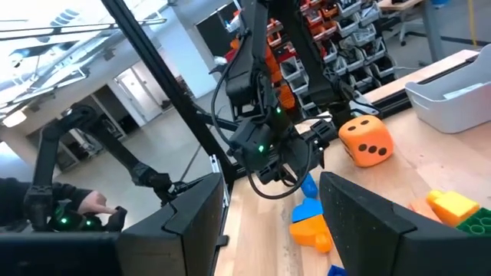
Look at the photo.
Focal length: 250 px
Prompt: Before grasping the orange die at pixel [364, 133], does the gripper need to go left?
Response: no

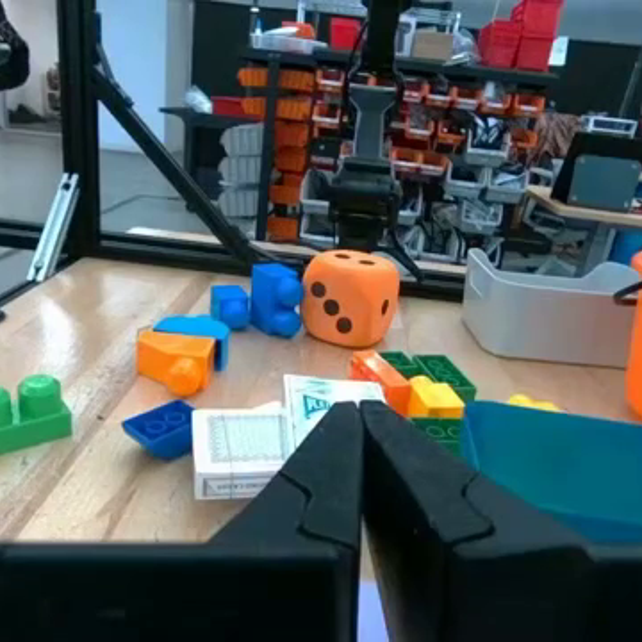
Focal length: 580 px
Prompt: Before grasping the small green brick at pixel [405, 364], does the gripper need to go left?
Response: no

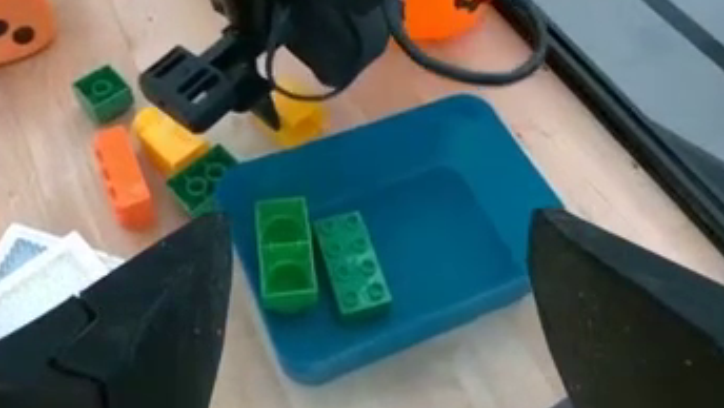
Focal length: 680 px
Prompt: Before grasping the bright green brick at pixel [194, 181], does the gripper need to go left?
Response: yes

